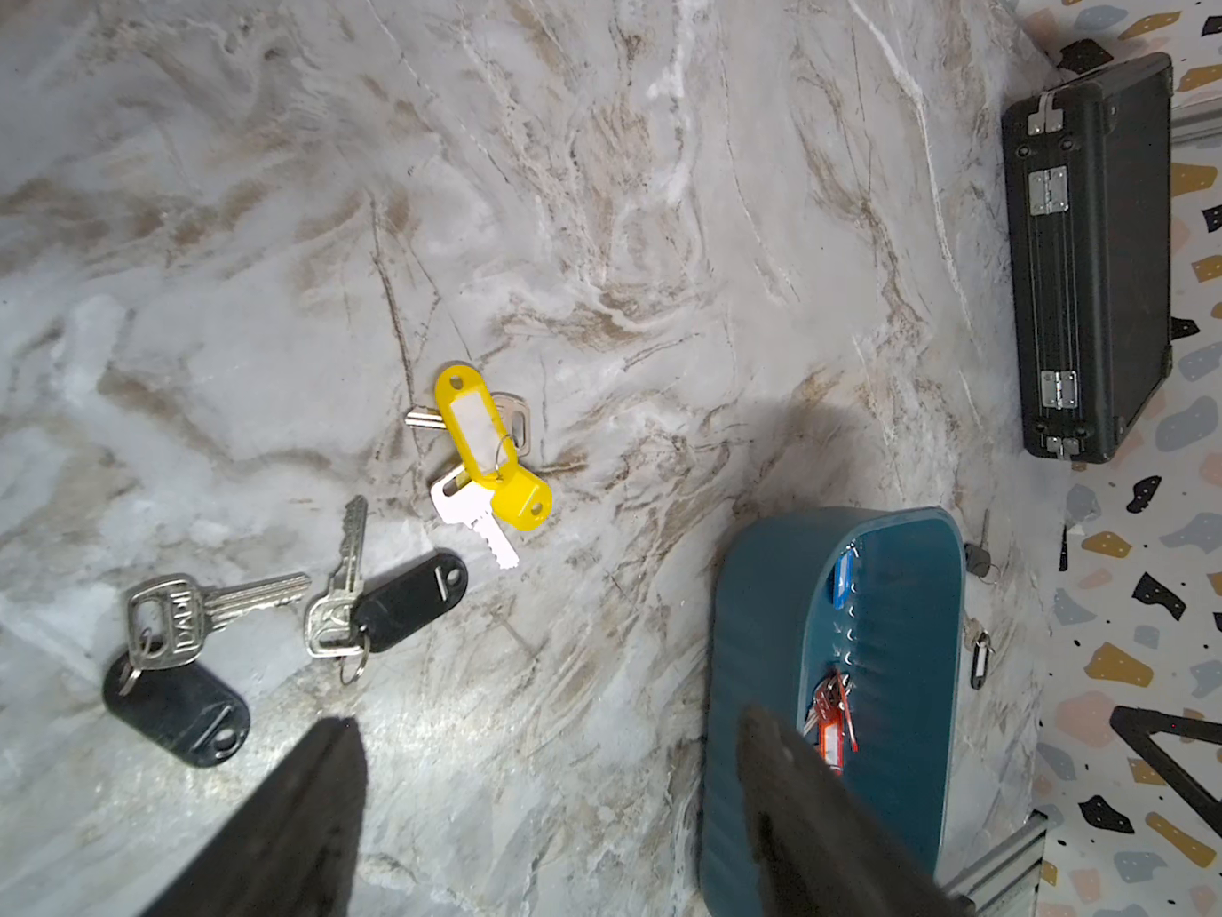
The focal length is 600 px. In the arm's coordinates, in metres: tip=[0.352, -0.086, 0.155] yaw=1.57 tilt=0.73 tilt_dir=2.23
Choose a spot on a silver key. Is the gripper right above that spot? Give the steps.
Silver key: pixel (175, 611)
Going straight down, the gripper lands at: (321, 542)
Gap right in the picture ≈ -0.045 m
Gap up in the picture ≈ -0.013 m
Picture right, in the arm's axes = (cos(yaw), sin(yaw)) = (cos(1.57), sin(1.57)) = (0.001, 1.000)
Picture up, in the arm's axes = (-sin(yaw), cos(yaw)) = (-1.000, 0.001)
Move = gap right × picture right + gap up × picture up = -0.045 × (0.001, 1.000) + (-0.013) × (-1.000, 0.001) = (0.013, -0.045) m
Target = tip + move = (0.352, -0.086) + (0.013, -0.045) = (0.365, -0.131) m
Distance to move = √(0.013² + (-0.045)²) = 0.047 m
Lined up (within 0.02 m)? 0.047 ≥ 0.02, so no
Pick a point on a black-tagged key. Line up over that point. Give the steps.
Black-tagged key: pixel (181, 704)
Going straight down, the gripper lands at: (321, 542)
Gap right in the picture ≈ -0.044 m
Gap up in the picture ≈ -0.041 m
Picture right, in the arm's axes = (cos(yaw), sin(yaw)) = (cos(1.57), sin(1.57)) = (0.001, 1.000)
Picture up, in the arm's axes = (-sin(yaw), cos(yaw)) = (-1.000, 0.001)
Move = gap right × picture right + gap up × picture up = -0.044 × (0.001, 1.000) + (-0.041) × (-1.000, 0.001) = (0.041, -0.044) m
Target = tip + move = (0.352, -0.086) + (0.041, -0.044) = (0.393, -0.130) m
Distance to move = √(0.041² + (-0.044)²) = 0.060 m
Already lined up (within 0.02 m)? 0.060 ≥ 0.02, so no
